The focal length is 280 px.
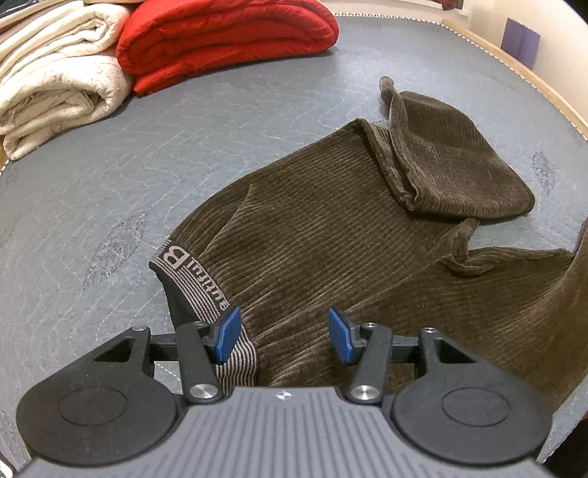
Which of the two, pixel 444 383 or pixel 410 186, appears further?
pixel 410 186

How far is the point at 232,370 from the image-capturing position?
21.6cm

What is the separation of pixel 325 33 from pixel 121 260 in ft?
2.314

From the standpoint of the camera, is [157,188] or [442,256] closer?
[442,256]

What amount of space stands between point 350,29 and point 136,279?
107.5 centimetres

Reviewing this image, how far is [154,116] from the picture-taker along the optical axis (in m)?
0.523

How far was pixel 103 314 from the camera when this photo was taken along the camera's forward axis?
29.1 centimetres

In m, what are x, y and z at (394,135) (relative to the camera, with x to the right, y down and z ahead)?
(0.163, -0.166, 0.365)

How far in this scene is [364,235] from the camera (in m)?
0.300

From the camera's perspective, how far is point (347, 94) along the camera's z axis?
0.499 m

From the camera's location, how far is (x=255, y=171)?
1.198ft

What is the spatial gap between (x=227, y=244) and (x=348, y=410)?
0.257 metres

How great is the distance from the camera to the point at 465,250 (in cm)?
26.3

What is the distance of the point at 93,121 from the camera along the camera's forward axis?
566mm

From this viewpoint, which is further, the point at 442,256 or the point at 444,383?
the point at 442,256

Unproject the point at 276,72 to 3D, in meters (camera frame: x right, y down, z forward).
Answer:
(-0.020, -0.423, 0.575)

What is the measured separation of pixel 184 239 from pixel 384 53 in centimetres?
77.9

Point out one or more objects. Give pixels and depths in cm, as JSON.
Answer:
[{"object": "waistband", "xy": [191, 283], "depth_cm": 27.5}, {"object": "pants", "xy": [349, 239], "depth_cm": 29.9}, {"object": "grey quilted mattress", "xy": [184, 140], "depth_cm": 45.4}]
